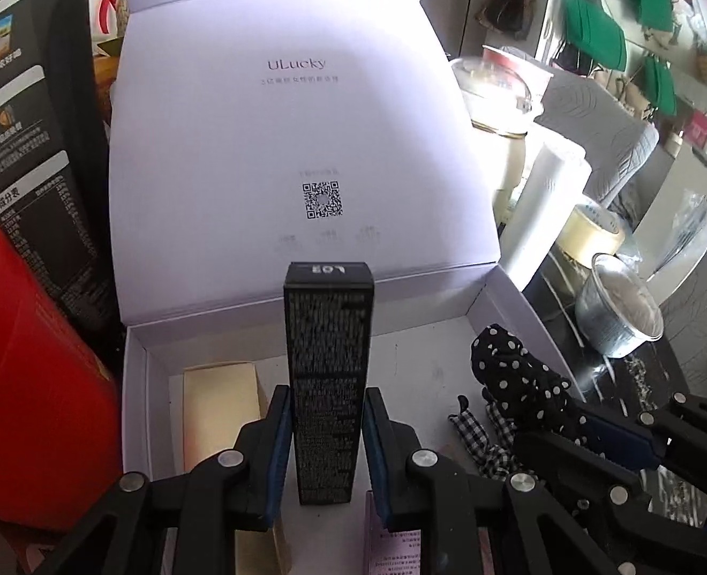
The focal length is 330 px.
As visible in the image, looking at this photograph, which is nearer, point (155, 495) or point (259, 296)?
point (155, 495)

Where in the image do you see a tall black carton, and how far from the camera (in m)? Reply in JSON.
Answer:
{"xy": [329, 376], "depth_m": 0.097}

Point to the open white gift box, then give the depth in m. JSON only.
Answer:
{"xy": [137, 376], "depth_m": 0.129}

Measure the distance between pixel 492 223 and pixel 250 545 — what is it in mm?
214

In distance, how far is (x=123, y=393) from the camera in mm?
111

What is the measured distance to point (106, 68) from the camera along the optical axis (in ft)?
0.715

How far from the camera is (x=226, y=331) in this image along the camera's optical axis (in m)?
0.162

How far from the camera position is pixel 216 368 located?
0.138 m

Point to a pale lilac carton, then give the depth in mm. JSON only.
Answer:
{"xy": [391, 553], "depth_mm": 115}

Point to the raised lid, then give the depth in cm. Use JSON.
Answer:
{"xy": [271, 135], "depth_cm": 15.6}

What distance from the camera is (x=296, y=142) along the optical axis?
0.523 ft

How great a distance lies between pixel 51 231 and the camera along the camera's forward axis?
0.110 m

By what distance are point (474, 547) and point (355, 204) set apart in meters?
0.155

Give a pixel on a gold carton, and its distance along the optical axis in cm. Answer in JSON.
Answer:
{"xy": [223, 404], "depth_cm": 12.7}

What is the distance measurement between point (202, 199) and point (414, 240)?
0.113 meters

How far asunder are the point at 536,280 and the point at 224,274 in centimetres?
27.6

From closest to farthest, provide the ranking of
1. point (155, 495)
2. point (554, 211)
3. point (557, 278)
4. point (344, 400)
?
point (155, 495) → point (344, 400) → point (554, 211) → point (557, 278)

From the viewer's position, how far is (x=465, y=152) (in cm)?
19.0

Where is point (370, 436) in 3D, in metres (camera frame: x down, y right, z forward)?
(0.045, 0.006, 0.092)

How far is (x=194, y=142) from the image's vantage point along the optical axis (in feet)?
0.472

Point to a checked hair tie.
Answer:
(477,439)

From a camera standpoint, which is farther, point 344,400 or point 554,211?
point 554,211

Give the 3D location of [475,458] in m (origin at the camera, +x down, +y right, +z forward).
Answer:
(0.096, 0.072, 0.160)
